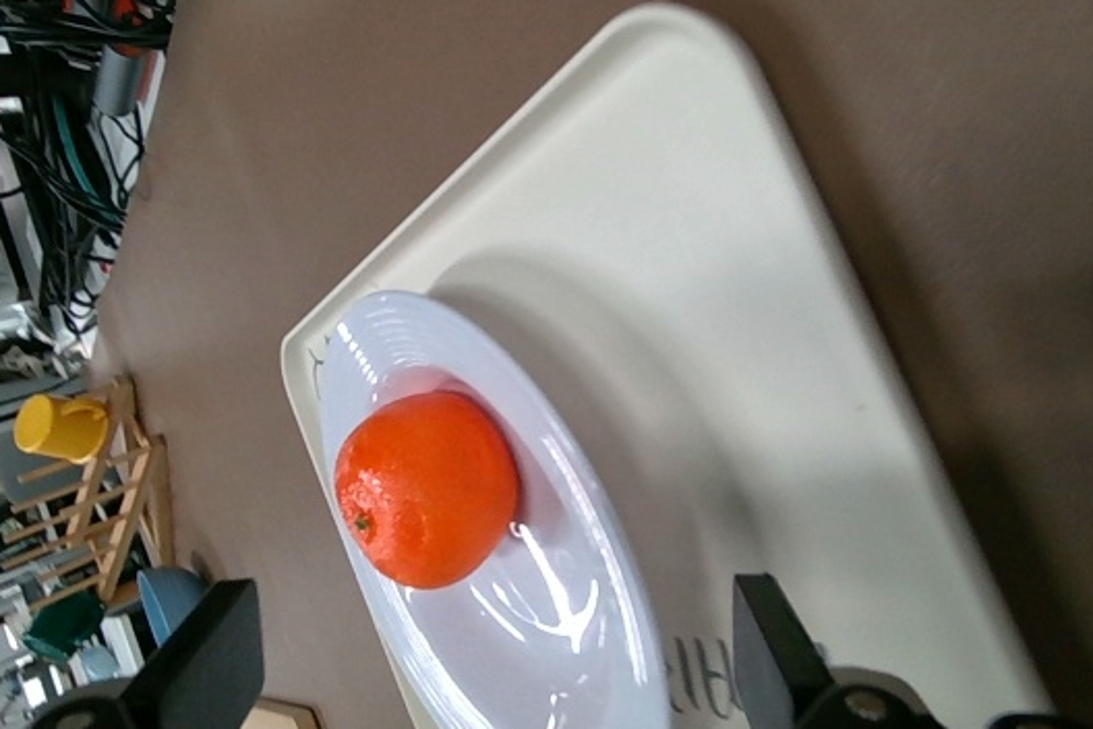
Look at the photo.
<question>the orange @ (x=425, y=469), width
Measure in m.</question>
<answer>0.067 m</answer>
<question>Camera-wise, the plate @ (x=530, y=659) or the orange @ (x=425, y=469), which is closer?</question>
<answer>the orange</answer>
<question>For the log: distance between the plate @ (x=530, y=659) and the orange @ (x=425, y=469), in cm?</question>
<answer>12.7 cm</answer>
